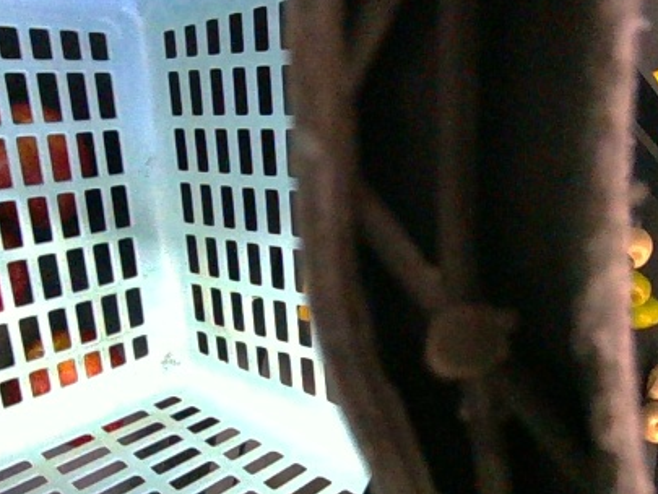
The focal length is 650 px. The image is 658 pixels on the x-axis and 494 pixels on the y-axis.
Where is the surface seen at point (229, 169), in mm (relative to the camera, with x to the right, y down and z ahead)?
(-49, -38, 332)

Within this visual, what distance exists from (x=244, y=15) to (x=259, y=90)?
3.3 cm

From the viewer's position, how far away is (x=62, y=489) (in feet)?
0.962

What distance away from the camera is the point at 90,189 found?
32.9 cm

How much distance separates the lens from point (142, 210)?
1.135 feet

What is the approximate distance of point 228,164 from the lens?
1.088 feet

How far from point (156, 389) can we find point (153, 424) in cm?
2.8

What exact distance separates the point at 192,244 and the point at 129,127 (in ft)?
0.221

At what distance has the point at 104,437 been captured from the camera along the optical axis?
32.9cm

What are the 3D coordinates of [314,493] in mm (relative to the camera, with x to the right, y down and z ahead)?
(-6, 109, 281)

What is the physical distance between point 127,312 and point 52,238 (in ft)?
0.180

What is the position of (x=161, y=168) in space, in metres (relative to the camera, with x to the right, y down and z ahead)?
(-0.086, -0.040, 0.347)

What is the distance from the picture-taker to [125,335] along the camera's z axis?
13.86 inches

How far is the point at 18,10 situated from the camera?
0.294m

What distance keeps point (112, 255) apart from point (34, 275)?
38 mm

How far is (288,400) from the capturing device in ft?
1.093

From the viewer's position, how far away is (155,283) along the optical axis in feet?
1.170

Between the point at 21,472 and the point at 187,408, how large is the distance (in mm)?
81
